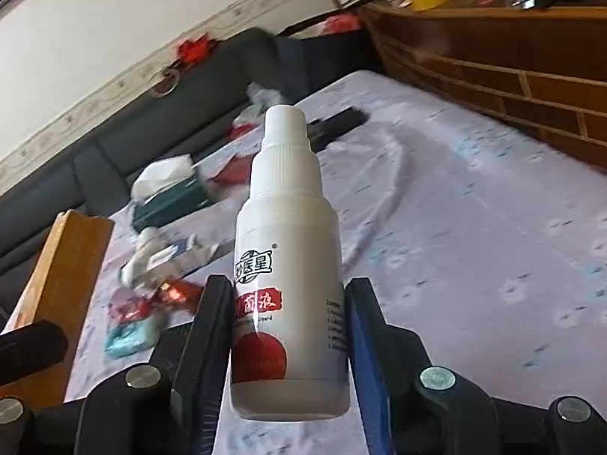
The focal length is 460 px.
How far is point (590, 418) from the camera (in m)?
0.061
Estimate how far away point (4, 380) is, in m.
0.132
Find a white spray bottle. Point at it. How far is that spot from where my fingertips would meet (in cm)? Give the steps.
Where the fingertips would meet: pixel (289, 297), depth: about 12.9 cm
White spray bottle: pixel (287, 339), depth: about 10.1 cm
Forward = object depth - fingertip depth = 10.1 - 12.9 = -2.8 cm
Right of the fingertips: about -0.1 cm
Down from the fingertips: about 0.2 cm
Total distance = sqrt(forward^2 + right^2 + down^2) = sqrt((-2.8)^2 + (-0.1)^2 + 0.2^2) = 2.8 cm
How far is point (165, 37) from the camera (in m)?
1.894
